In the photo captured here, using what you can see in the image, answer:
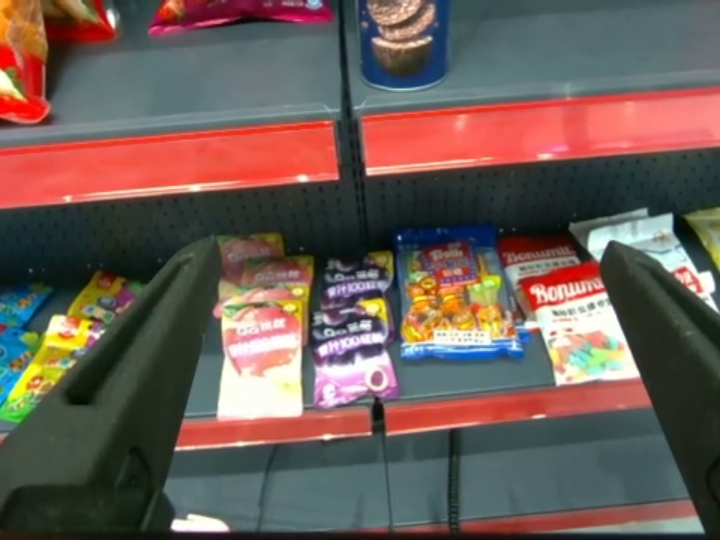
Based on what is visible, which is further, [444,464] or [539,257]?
[444,464]

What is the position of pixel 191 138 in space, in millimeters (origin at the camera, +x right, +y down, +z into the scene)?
(-125, -98, 376)

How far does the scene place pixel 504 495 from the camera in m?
0.968

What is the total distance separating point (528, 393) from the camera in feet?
2.139

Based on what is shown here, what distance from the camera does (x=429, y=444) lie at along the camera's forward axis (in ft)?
3.400

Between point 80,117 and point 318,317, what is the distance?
1.427 feet

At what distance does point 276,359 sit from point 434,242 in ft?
1.023

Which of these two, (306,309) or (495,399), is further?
(306,309)

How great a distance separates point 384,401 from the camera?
65.4 centimetres

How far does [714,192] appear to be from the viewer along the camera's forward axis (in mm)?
829

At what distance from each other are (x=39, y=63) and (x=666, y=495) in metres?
1.189

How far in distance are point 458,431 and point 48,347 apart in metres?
0.775

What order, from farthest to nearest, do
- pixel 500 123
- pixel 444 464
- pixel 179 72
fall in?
pixel 444 464 > pixel 179 72 > pixel 500 123

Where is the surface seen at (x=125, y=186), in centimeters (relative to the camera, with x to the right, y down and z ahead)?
(-18.4, -6.5, 39.8)

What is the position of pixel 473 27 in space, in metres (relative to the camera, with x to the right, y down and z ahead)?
(0.103, -0.219, 0.446)

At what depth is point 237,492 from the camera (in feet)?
3.288

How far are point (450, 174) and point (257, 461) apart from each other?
0.705m

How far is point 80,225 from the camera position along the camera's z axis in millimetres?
828

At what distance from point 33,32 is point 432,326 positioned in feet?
1.785

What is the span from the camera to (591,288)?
703 millimetres

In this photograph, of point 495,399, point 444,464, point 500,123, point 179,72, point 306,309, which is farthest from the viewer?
point 444,464

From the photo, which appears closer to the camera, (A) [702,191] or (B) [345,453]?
(A) [702,191]

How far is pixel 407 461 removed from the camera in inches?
40.23
